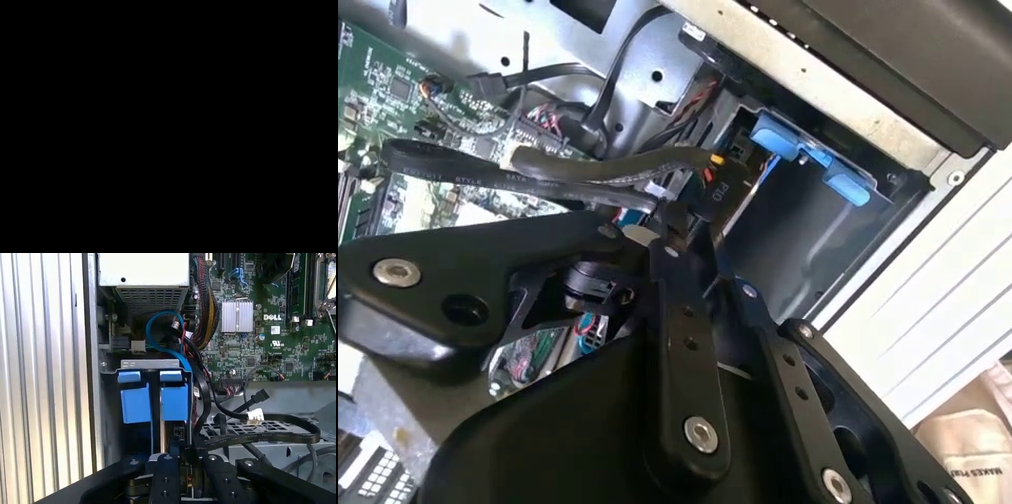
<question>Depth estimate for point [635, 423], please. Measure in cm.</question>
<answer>The depth of point [635, 423] is 6.9 cm.</answer>
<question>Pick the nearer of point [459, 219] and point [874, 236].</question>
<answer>Point [459, 219] and point [874, 236] differ in depth, and the closer of them is point [874, 236].</answer>
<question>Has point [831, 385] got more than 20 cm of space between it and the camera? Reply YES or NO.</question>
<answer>NO</answer>
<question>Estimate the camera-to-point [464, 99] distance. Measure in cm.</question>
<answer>From the viewpoint of this photo, point [464, 99] is 26.5 cm away.</answer>
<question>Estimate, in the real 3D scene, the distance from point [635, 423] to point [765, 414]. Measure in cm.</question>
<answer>Measured in 3D, the distance from point [635, 423] to point [765, 414] is 2.7 cm.</answer>
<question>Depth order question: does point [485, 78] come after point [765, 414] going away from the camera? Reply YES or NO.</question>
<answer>YES</answer>
